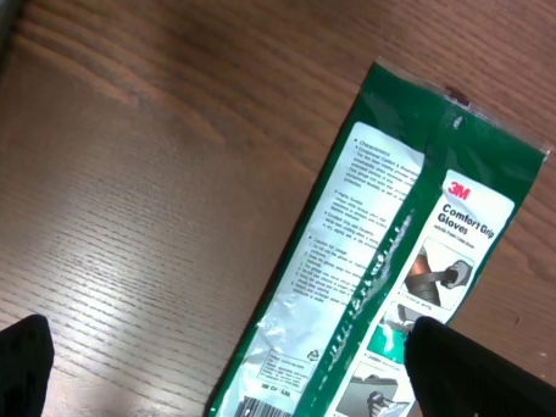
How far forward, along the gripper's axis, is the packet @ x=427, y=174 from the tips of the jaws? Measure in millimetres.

Roughly 169 mm

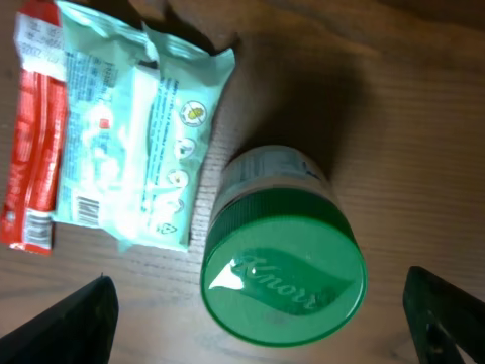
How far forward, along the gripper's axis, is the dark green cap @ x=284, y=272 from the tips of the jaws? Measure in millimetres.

Roughly 28 mm

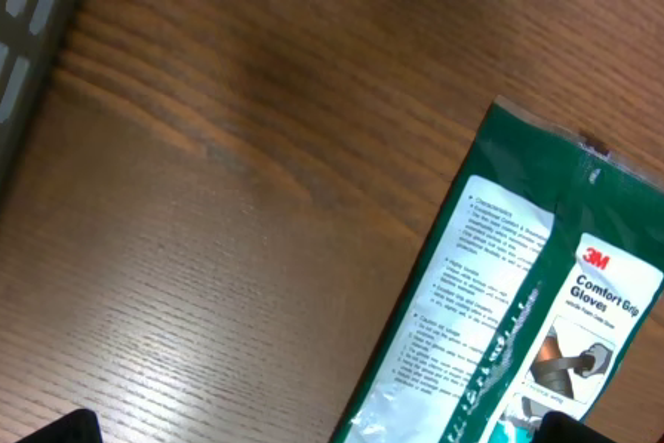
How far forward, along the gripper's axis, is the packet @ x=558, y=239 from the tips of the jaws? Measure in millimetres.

Roughly 165 mm

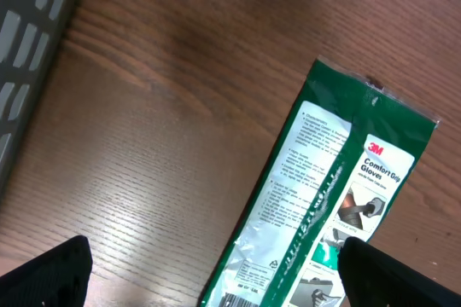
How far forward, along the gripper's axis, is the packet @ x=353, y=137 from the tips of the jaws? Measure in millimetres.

Roughly 169 mm

